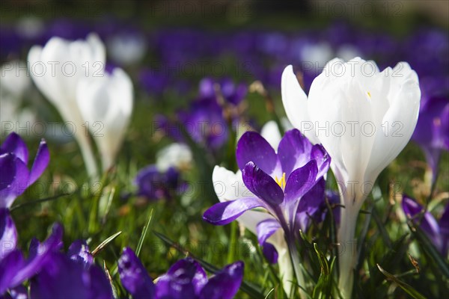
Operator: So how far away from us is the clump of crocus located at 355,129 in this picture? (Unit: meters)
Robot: Its depth is about 0.434 meters.
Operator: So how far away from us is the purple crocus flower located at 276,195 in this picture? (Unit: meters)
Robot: Its depth is about 0.432 meters.
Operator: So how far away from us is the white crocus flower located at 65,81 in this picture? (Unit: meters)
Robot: Its depth is about 0.650 meters.
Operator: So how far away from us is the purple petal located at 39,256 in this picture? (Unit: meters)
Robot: Its depth is about 0.357 meters.
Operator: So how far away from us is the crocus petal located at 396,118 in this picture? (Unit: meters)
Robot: Its depth is about 0.430 meters.
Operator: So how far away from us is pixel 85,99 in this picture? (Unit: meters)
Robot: Its depth is about 0.626 meters.
